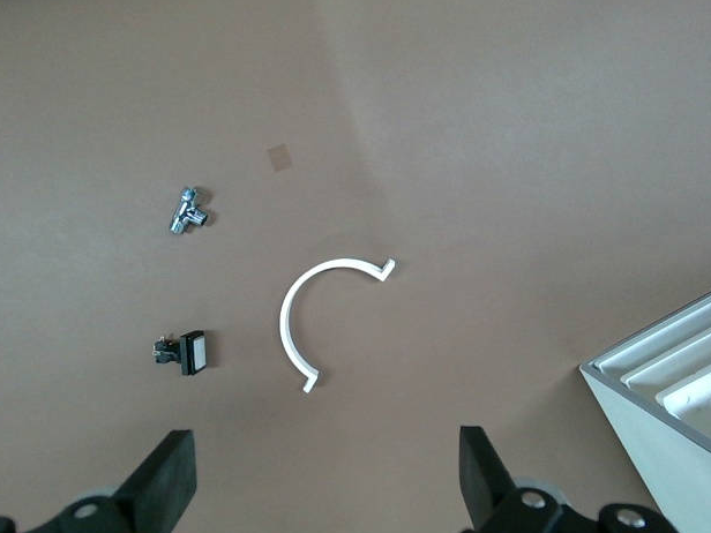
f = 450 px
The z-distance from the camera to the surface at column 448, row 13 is 0.536 m.
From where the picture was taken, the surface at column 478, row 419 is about 0.582 m away.
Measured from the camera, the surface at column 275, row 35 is 0.539 m away.
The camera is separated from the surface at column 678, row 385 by 0.445 m.
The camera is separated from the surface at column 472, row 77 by 0.543 m.
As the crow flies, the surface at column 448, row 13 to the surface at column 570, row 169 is 0.242 m.
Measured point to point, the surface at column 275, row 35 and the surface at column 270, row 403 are 0.460 m apart.
